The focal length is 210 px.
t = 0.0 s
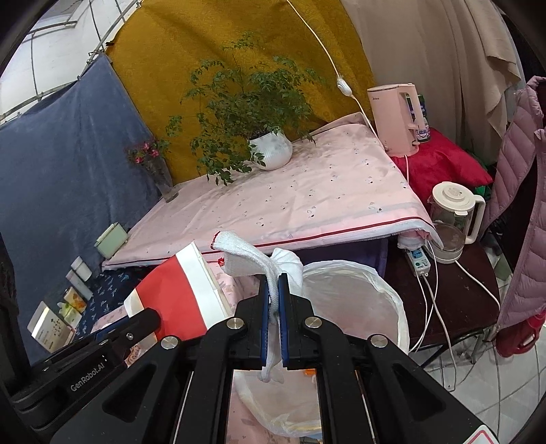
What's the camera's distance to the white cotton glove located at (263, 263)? 0.120 m
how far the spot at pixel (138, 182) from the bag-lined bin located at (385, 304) 1.418 m
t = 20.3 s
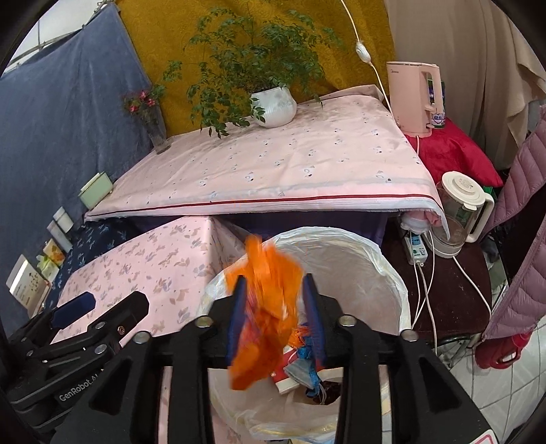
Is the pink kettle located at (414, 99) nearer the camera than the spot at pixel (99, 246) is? yes
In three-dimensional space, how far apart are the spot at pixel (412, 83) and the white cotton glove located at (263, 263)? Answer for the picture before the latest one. 0.919 m
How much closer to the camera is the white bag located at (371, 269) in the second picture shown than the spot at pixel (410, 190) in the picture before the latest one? 0.117 m
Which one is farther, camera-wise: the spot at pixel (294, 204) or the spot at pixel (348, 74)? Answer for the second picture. the spot at pixel (348, 74)
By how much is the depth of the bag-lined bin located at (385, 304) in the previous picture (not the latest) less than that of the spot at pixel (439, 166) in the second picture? 0.205 m
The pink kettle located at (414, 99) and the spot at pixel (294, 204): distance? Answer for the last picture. 0.512 m
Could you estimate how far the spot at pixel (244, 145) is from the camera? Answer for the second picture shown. 0.598 m
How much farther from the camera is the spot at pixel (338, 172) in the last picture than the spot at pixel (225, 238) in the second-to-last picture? 0.217 m
